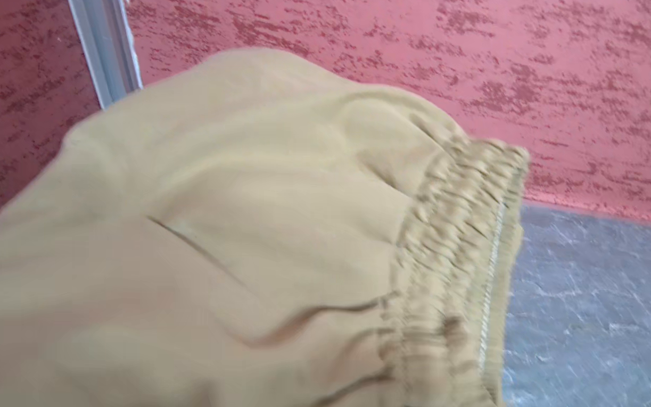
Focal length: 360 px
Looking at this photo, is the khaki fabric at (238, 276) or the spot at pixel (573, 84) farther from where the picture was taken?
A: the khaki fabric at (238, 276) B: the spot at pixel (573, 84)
B
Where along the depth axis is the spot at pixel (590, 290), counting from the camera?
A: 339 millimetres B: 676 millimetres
A
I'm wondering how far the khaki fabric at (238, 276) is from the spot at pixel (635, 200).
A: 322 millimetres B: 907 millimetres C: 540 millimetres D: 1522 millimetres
C
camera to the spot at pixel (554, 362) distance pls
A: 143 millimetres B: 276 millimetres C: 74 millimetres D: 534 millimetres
B
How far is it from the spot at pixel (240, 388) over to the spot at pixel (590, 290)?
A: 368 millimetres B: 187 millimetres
A
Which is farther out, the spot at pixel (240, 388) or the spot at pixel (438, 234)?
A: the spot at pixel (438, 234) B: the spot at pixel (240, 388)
A
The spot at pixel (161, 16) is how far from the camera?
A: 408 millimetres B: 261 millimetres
A
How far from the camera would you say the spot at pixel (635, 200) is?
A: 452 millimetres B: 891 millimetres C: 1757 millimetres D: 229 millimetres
A
